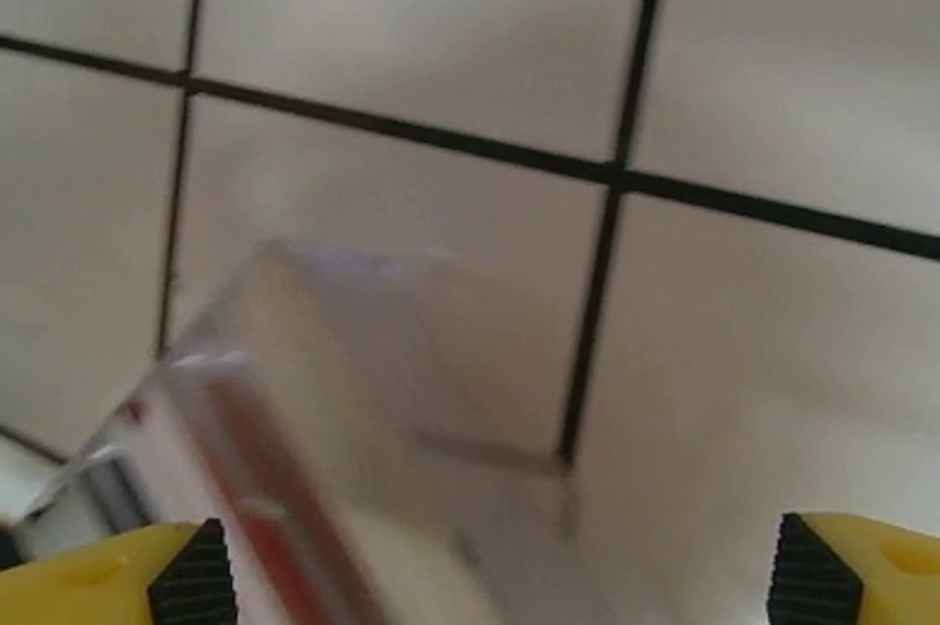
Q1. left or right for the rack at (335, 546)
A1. Left

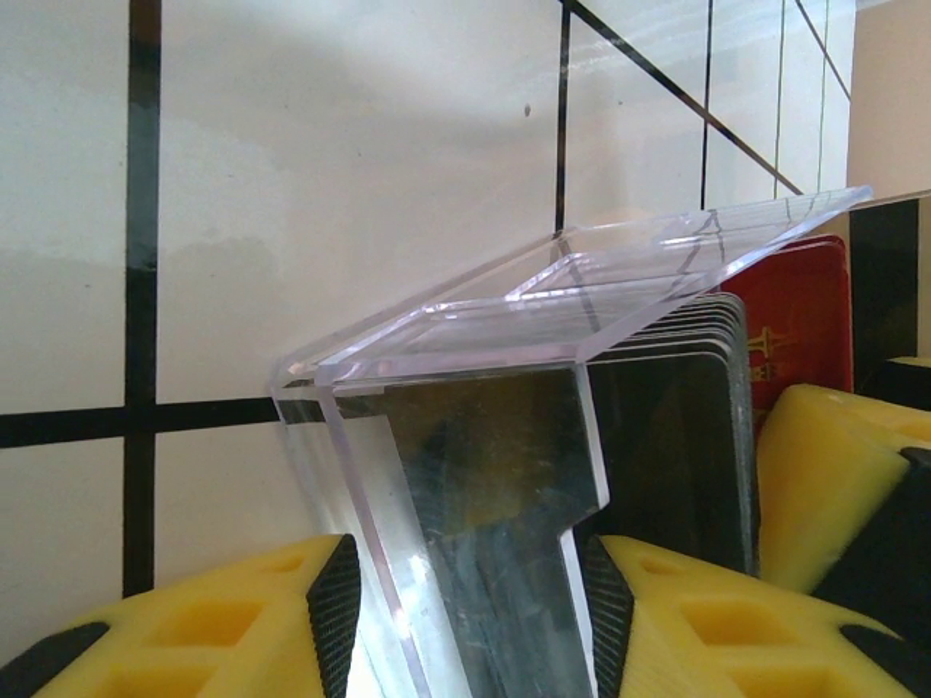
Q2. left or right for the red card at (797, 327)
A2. Right

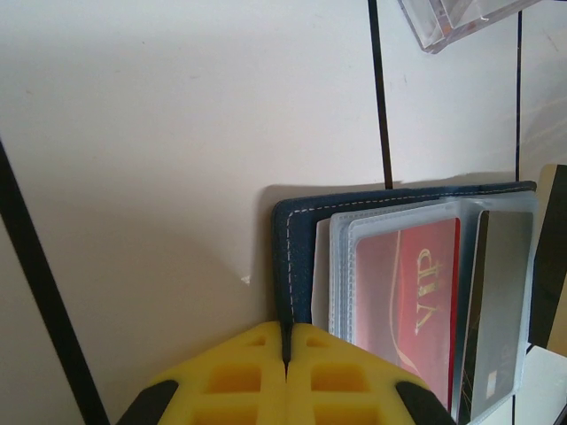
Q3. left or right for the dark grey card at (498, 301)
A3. Right

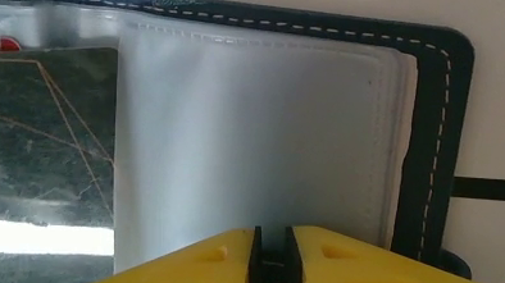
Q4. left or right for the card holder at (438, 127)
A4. Right

